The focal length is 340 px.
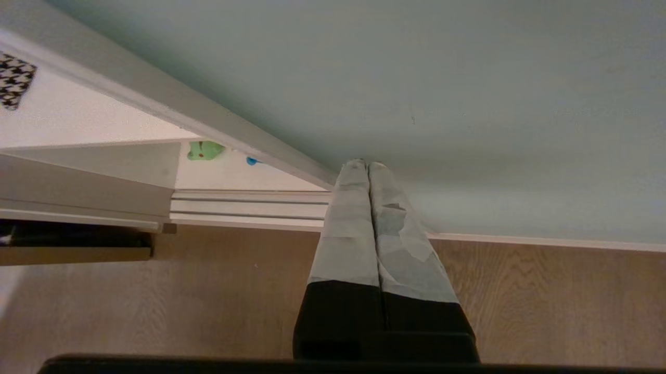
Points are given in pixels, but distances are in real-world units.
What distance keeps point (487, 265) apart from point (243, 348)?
2.364ft

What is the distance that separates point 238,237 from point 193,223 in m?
0.146

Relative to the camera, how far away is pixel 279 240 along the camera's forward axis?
1001 millimetres

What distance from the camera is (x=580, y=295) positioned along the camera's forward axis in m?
0.760

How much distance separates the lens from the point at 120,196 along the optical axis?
35.57 inches

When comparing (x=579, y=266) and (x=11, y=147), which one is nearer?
(x=11, y=147)

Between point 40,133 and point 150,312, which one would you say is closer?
point 40,133

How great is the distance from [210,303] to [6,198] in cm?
57.1

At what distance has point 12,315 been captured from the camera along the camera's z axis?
1.343 metres

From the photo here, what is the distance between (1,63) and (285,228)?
66.0cm

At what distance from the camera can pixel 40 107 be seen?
0.595 meters

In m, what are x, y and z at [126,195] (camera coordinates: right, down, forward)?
(-0.579, 0.022, 0.920)

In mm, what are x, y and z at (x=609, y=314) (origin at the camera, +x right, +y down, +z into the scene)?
(610, 285, 739)

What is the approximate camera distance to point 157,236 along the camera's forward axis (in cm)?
115.6

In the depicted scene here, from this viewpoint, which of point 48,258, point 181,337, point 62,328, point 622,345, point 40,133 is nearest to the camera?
point 40,133

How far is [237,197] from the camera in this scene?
0.991 meters

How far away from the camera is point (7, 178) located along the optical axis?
2.223ft

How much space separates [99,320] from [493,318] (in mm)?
1292

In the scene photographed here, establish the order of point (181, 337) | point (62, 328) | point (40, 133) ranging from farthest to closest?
point (62, 328) > point (181, 337) > point (40, 133)

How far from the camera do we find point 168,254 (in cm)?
112.6

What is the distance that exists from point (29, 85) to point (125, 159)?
303mm

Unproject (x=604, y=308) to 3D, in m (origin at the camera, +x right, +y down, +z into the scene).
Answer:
(0.604, 0.272, 0.743)

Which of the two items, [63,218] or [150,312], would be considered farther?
[150,312]
